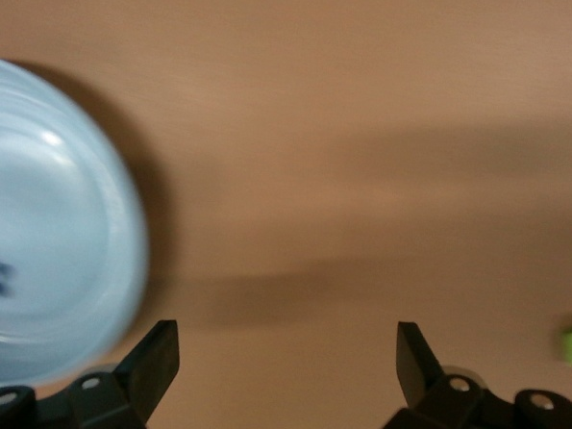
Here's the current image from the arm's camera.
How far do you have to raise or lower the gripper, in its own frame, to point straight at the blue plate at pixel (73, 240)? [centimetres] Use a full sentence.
The up/down move of the end effector in its own frame that lines it up with the blue plate at pixel (73, 240) is 3.2 centimeters up.
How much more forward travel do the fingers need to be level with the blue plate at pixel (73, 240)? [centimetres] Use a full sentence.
Measured along the approach axis, the fingertips are short of the blue plate at pixel (73, 240) by 7.0 centimeters.
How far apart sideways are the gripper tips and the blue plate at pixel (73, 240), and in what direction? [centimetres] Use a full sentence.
Taken left-right from the claw, the blue plate at pixel (73, 240) is located 13.8 centimeters to the left.
